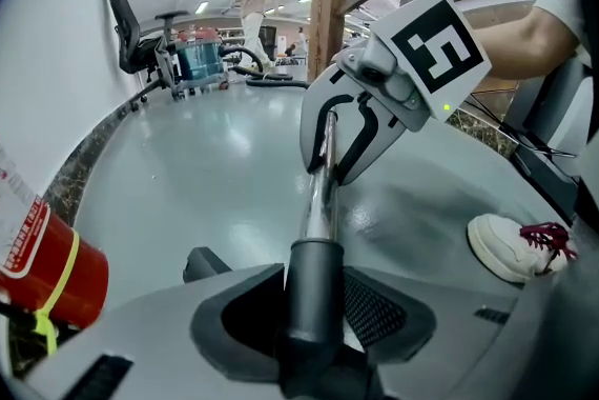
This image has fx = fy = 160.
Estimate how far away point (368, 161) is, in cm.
16.7
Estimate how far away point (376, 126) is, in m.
0.149
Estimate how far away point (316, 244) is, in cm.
10.4
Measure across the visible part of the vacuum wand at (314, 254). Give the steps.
True size: about 3.5 cm
Edges: (291, 251), (342, 259)
Size in the image = sqrt((342 - 291)^2 + (259 - 251)^2) = 52 px
